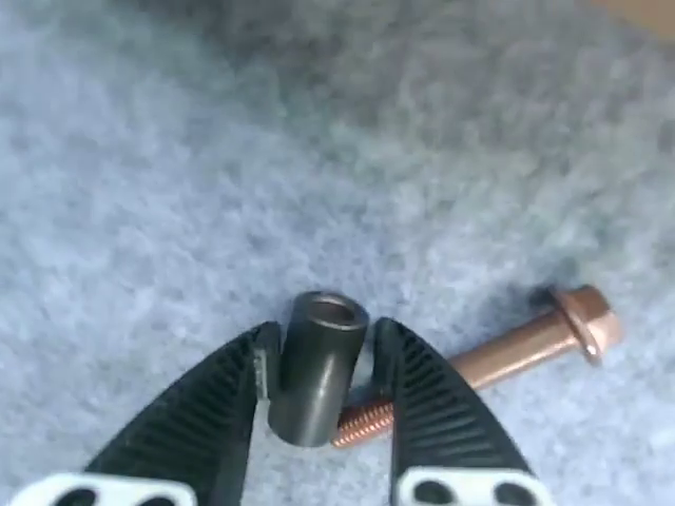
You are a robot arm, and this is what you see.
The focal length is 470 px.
Operator: Ignore everything else; how wide is the dark sleeve seen at <313, 374>?
Robot: 0.7 in
Operator: What is the longest dimension of the dark sleeve seen at <313, 374>?
Robot: 1.5 in
Operator: Let me know the depth of the dark sleeve seen at <313, 374>.
Robot: 4.3 in
Operator: The copper bolt seen at <505, 355> — depth?
Robot: 4.5 in
